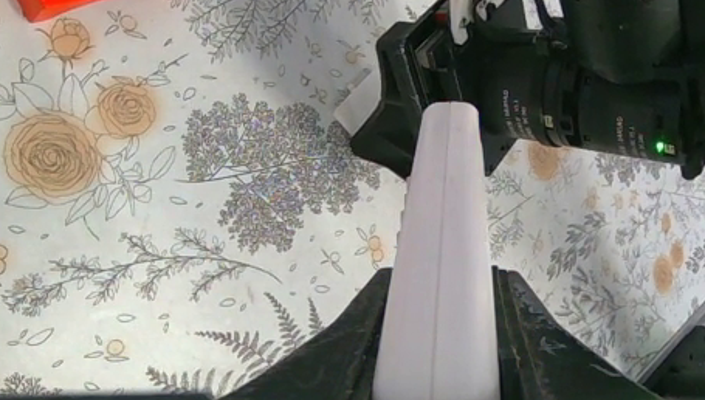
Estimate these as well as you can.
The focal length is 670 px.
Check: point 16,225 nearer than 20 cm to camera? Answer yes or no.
no
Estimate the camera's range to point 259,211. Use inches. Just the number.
15.2
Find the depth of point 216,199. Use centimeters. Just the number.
37.0
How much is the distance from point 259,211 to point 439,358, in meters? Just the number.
0.304
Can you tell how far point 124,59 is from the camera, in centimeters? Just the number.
35.0
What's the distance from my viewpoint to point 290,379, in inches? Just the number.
3.5
